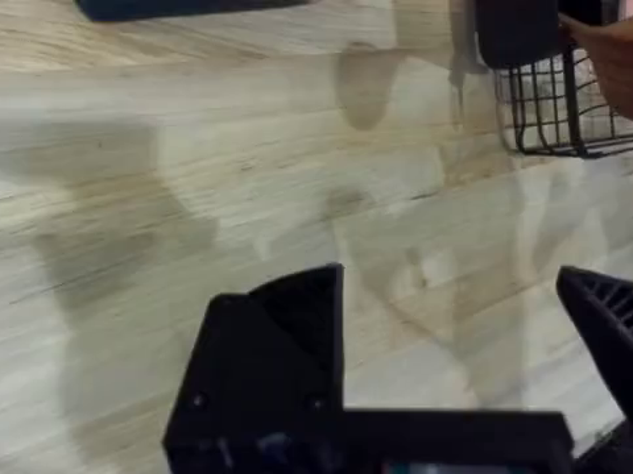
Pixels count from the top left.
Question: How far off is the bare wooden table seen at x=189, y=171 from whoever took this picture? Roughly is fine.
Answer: Looks like 0.36m.

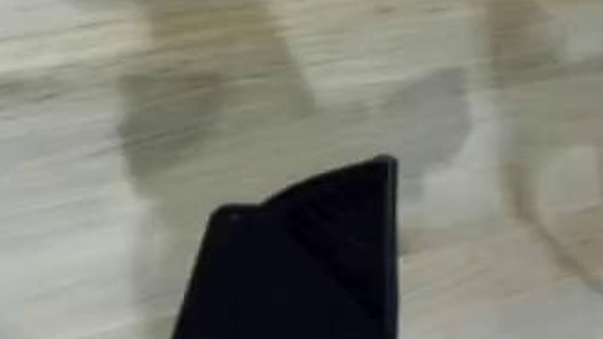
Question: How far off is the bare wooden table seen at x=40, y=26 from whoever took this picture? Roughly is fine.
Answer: Looks like 0.34m.

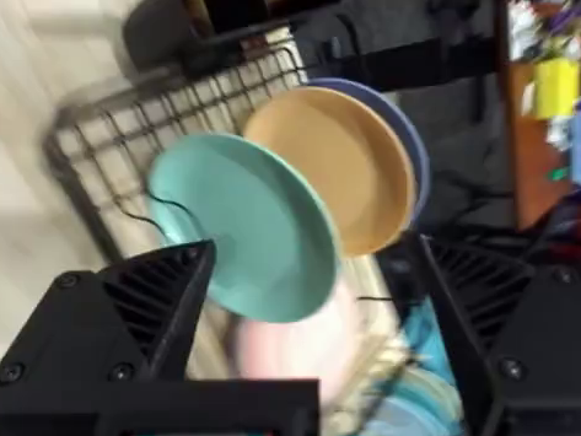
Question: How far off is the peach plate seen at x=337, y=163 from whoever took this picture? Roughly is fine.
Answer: Looks like 0.43m.

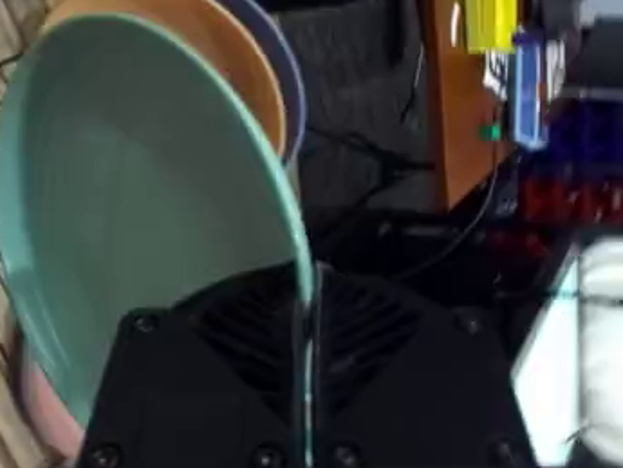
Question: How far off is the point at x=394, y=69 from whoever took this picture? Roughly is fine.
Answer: Looks like 3.31m.

